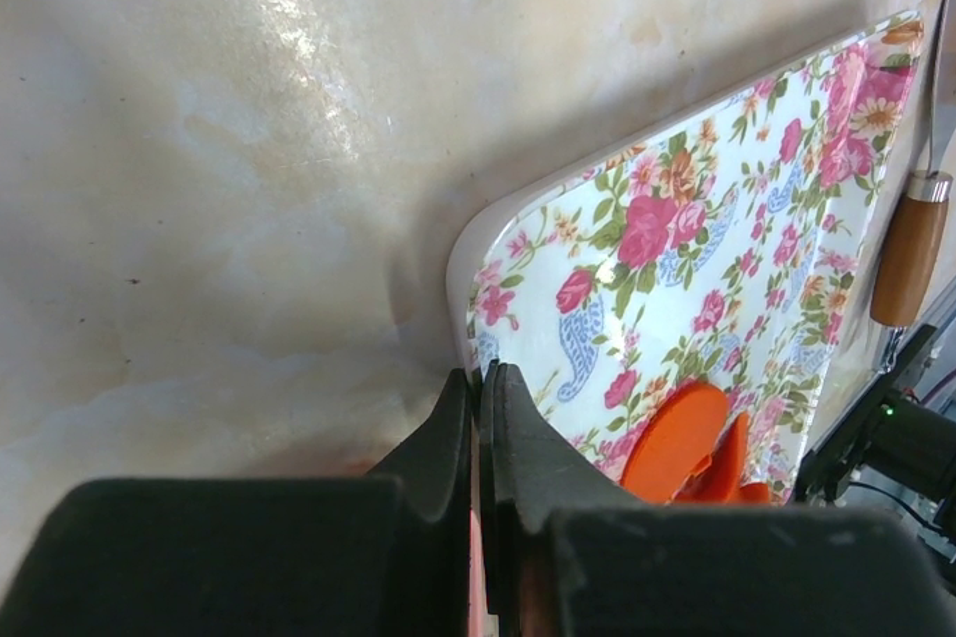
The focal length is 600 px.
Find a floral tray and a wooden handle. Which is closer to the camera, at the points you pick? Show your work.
Floral tray: pixel (657, 273), depth ~ 19.2 cm
Wooden handle: pixel (919, 219), depth ~ 32.1 cm
Depths: 19.2 < 32.1
Closer: floral tray
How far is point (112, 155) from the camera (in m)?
0.088
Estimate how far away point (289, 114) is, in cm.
10.2
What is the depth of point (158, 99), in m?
0.089
